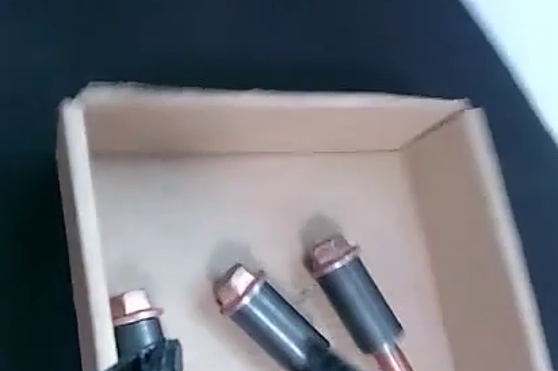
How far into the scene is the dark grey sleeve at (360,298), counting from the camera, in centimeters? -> 24.1 cm.
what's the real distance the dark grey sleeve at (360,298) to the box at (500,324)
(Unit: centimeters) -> 5.5 cm.
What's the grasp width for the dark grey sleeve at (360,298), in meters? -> 0.019 m.
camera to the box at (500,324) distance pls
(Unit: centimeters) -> 24.0 cm.
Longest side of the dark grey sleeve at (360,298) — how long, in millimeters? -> 36 mm.
